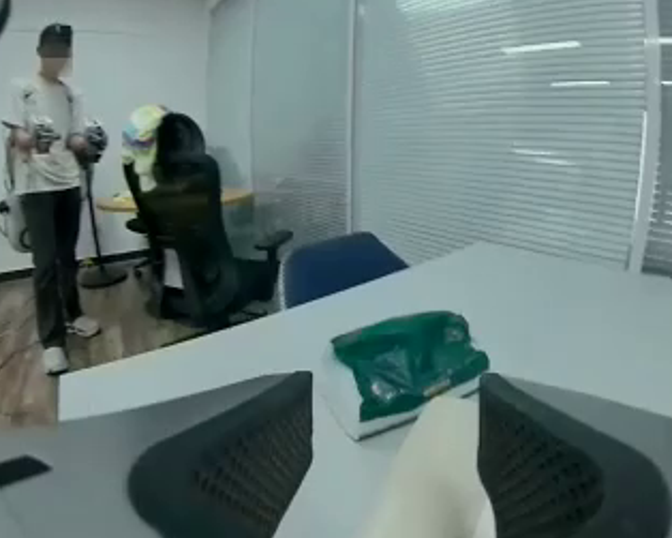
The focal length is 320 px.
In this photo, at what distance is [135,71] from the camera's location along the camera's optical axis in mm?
2395

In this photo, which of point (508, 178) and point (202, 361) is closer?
point (202, 361)

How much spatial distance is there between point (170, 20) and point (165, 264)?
2.647 m

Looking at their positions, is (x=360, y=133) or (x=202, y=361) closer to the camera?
(x=202, y=361)

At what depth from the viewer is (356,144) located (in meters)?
1.275

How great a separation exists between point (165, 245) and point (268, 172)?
37.07 inches

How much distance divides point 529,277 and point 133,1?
11.883 ft

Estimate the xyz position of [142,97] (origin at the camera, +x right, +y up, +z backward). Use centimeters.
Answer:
(-177.3, 143.3, -249.6)

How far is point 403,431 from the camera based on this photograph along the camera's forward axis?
11.06 inches

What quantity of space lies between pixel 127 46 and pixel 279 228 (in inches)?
88.95

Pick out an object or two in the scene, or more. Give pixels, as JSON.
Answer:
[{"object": "person", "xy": [48, 187]}]

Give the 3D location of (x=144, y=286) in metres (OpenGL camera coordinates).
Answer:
(-1.436, -0.156, -2.353)

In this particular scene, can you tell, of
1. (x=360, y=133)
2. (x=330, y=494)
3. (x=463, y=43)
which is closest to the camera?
(x=330, y=494)

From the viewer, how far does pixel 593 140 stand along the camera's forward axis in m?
0.589

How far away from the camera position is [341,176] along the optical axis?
4.591 ft

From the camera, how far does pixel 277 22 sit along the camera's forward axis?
5.171 feet

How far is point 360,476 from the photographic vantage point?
244 millimetres

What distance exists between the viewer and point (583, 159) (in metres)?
0.626
